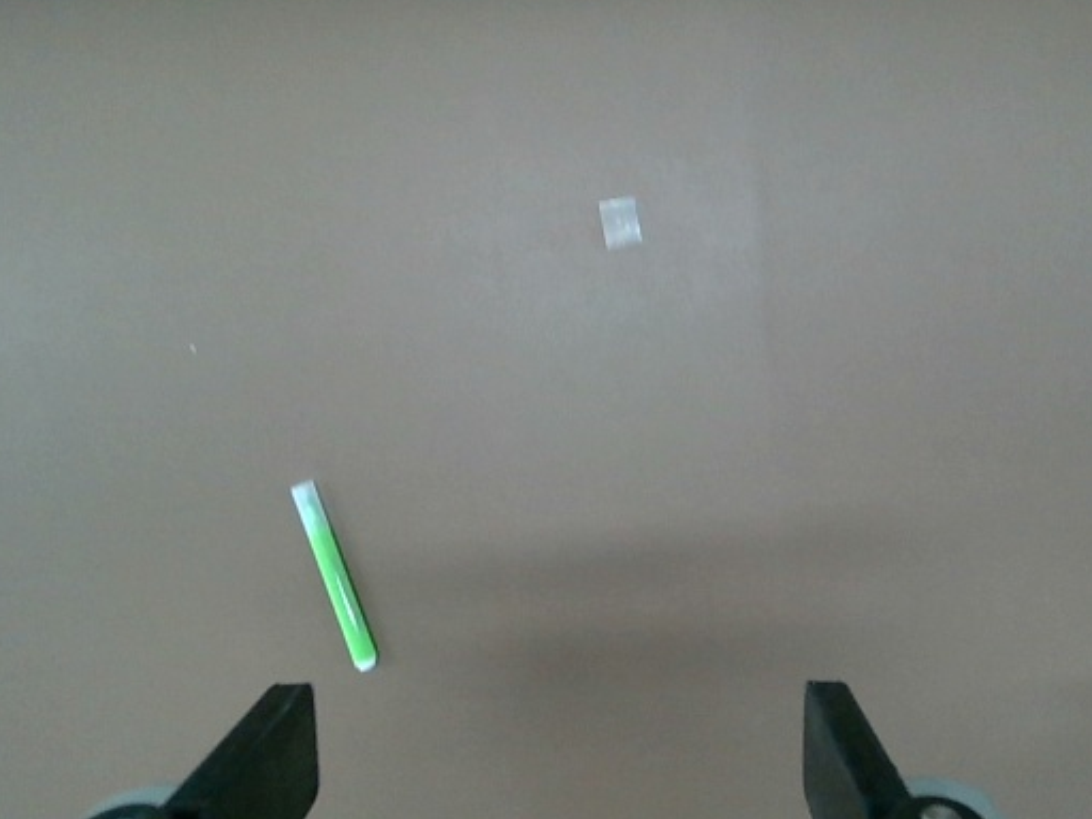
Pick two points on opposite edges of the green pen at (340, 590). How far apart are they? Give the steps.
Actual size ≈ 13.5 cm
Endpoints: (301, 483), (370, 669)
Apparent size = √((370 - 301)² + (669 - 483)²) = 198 px
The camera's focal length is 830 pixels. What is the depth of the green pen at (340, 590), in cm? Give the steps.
Distance from the camera = focal length · actual size / apparent size = 830 · 13.5 / 198 = 56.6 cm
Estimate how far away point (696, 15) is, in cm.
54.4
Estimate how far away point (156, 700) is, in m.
0.57
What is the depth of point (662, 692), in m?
0.56
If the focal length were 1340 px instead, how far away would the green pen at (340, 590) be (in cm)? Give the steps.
Distance from the camera = focal length · actual size / apparent size = 1340 · 13.5 / 198 = 91.4 cm
